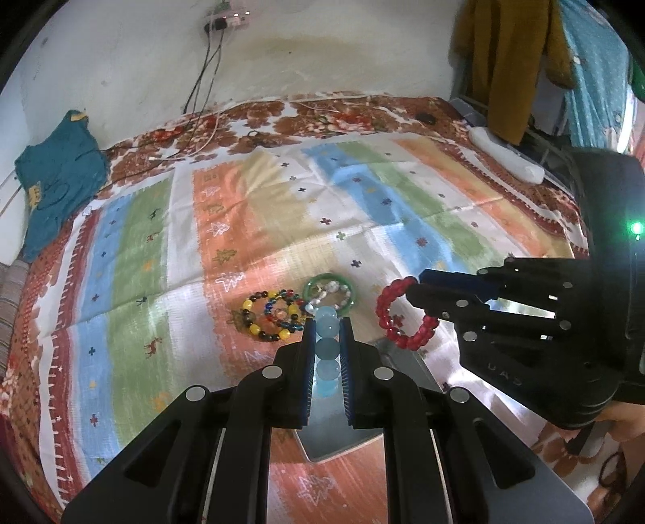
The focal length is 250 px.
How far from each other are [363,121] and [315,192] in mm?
534

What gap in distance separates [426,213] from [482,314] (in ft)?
1.416

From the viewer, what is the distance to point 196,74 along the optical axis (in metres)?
0.616

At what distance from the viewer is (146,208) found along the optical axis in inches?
17.81

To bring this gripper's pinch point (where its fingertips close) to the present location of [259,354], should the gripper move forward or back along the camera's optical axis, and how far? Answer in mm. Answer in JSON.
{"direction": "forward", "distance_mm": 155}

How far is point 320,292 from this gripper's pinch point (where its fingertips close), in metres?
0.225

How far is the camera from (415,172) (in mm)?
623

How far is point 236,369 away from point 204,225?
287 millimetres

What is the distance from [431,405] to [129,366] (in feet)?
1.189

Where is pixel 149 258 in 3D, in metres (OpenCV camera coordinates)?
(-0.319, -0.012, 0.362)

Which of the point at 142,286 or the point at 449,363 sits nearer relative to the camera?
the point at 449,363

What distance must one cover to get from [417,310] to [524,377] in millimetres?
270

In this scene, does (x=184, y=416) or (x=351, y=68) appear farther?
(x=351, y=68)

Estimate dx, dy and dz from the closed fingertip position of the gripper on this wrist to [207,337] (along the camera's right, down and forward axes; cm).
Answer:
(-15.5, 5.8, 15.7)

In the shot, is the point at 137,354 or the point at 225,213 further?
the point at 225,213

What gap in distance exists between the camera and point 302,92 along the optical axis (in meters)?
0.850

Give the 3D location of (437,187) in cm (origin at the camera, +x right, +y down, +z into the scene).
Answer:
(29.1, -20.7, 58.4)

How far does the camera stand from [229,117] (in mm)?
750

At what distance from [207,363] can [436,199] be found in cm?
57.0

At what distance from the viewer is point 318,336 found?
116 millimetres

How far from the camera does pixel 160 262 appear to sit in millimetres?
359

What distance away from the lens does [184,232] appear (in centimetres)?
41.1

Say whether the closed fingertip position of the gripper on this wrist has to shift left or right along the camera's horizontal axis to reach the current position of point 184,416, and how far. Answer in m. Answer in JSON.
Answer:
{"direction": "left", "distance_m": 0.041}

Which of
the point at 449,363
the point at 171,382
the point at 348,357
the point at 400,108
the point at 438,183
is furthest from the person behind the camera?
the point at 400,108

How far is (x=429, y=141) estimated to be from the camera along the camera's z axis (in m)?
0.803

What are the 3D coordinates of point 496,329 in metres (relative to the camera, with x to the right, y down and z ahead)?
(0.084, 0.031, 0.099)

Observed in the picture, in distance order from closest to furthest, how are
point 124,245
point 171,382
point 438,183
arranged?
1. point 171,382
2. point 124,245
3. point 438,183
